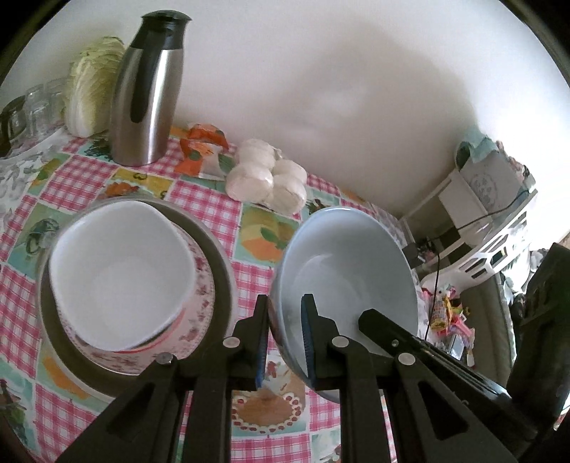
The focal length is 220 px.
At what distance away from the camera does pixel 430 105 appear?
393 millimetres

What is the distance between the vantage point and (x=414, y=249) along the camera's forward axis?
424 millimetres

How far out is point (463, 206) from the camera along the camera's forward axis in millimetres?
488

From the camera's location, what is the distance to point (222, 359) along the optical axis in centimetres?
6.9

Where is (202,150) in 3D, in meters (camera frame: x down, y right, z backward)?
(-0.165, -0.143, -0.340)

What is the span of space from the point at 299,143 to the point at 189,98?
0.971 feet

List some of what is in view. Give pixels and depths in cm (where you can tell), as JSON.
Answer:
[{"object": "white bowl", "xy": [121, 267]}, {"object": "grey-rimmed plate", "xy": [221, 264], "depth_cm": 23.9}, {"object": "pale blue bowl", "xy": [351, 271], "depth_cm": 15.9}, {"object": "cabbage", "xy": [89, 93]}, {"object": "steel thermos jug", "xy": [146, 93], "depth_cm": 18.3}, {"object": "floral plate", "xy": [200, 317], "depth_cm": 20.3}]

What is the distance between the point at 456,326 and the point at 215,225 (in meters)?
0.752

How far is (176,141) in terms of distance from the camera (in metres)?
0.389

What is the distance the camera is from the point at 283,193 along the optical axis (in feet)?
1.195

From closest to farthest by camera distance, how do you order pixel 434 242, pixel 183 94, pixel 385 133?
pixel 183 94, pixel 385 133, pixel 434 242

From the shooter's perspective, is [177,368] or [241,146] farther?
[241,146]

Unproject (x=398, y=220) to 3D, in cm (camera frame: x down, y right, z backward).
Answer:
(-8.9, 41.3, -71.2)

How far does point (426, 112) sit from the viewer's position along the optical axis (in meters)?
0.411

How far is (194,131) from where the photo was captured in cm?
36.5

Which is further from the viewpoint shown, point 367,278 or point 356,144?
point 356,144

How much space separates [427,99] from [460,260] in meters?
0.434

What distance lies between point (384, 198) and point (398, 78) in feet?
1.300
